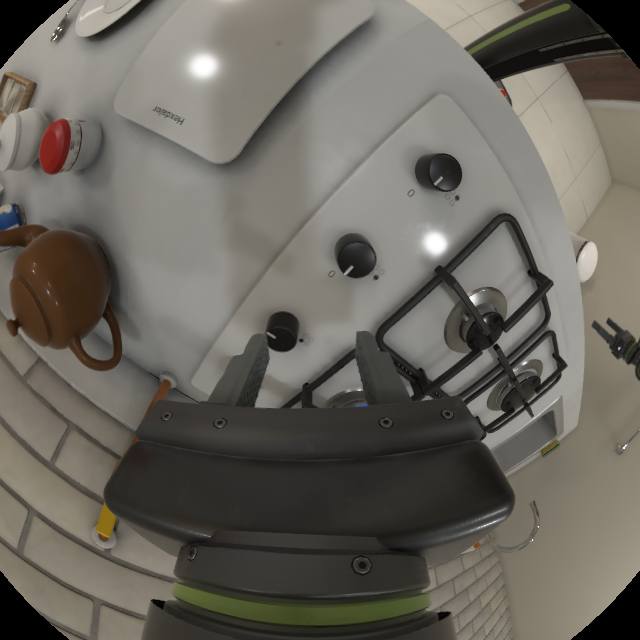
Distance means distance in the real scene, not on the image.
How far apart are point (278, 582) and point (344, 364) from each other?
0.258m

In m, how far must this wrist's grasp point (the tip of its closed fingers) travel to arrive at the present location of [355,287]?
0.103

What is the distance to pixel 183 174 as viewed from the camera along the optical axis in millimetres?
179

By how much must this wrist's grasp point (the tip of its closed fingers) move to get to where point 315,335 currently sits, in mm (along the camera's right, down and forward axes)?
(0, 0, 112)

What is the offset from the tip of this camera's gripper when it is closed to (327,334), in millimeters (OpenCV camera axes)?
(14, -1, 111)

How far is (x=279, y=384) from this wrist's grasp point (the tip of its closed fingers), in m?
0.178

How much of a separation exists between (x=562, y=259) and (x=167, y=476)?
44.3 cm

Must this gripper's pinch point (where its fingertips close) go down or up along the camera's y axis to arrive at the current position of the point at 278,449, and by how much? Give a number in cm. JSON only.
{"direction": "down", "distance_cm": 1.7}

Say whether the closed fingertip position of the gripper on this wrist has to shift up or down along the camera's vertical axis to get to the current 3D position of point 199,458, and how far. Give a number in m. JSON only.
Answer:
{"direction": "down", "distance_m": 0.020}

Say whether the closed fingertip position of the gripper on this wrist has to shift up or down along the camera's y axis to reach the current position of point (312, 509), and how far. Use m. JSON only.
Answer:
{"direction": "down", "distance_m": 0.023}

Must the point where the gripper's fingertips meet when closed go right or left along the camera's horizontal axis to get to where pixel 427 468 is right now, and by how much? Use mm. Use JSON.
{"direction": "right", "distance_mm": 32}

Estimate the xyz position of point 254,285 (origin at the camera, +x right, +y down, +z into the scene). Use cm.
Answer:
(-6.8, -3.6, 24.7)

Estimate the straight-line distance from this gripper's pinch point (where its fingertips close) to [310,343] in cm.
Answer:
11.9

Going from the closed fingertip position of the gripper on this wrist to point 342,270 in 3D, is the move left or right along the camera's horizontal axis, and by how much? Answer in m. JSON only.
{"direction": "right", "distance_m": 0.025}

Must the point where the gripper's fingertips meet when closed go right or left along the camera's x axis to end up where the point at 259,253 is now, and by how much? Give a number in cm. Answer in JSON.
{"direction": "left", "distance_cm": 5.3}

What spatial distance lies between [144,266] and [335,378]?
0.905ft

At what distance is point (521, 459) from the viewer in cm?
69.3

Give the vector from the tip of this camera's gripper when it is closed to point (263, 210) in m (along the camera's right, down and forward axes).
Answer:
(-0.046, -0.117, 0.042)

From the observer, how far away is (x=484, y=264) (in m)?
0.226

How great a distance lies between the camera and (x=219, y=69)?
11.4cm
